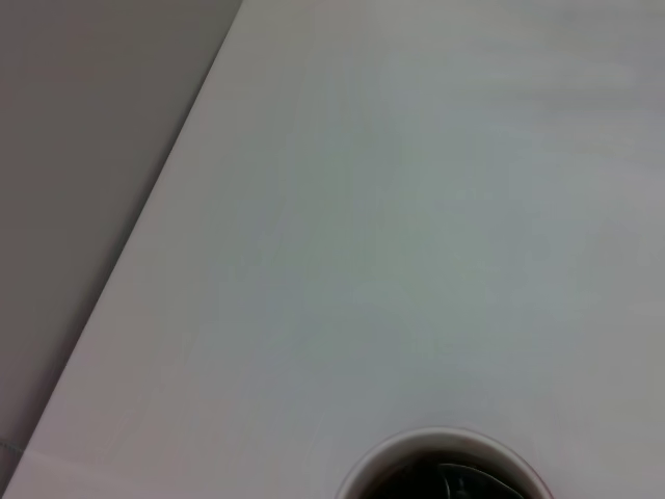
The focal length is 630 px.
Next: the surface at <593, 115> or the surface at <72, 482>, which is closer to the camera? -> the surface at <72, 482>
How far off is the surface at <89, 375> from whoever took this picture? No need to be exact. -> 38 centimetres
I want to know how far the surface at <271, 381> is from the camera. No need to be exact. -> 35 centimetres
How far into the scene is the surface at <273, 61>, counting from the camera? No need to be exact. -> 50 centimetres
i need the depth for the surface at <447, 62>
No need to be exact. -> 46 centimetres
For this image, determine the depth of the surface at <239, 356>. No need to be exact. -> 37 centimetres
